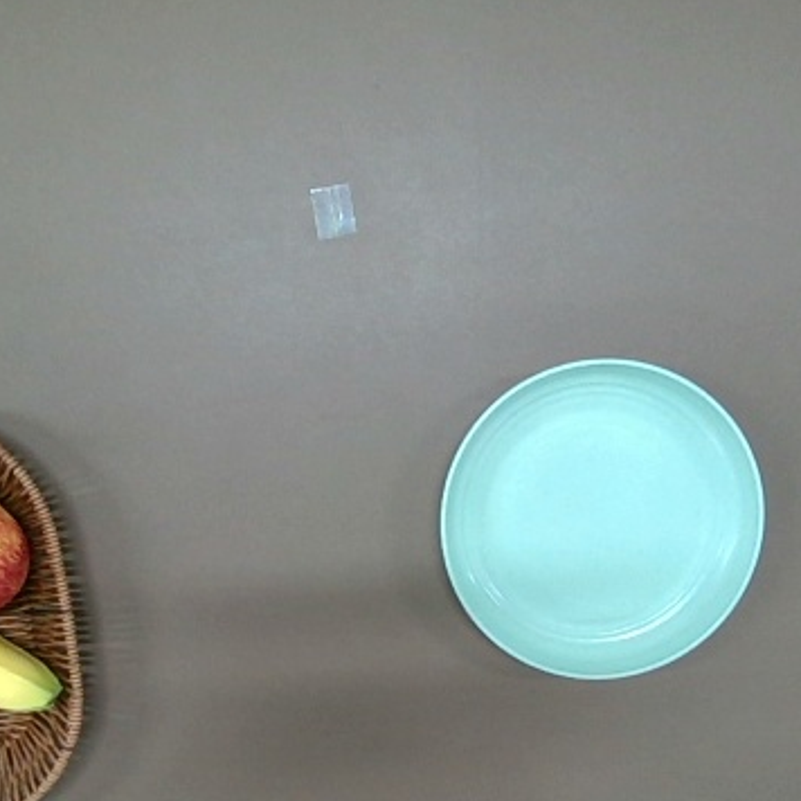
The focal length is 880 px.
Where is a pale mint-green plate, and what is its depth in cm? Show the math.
Location: (601, 491)
Edge pixels: (442, 519), (763, 519)
Size in pixels = 763 - 442 = 321 px
Real size: about 19.6 cm
Distance from the camera = focal length * real size / size in pixels = 880 * 19.6 / 321 = 53.7 cm
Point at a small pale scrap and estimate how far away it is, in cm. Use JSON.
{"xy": [336, 221], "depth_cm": 53.1}
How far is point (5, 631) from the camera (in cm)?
56.4
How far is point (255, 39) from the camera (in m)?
0.52
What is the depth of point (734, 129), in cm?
51.9
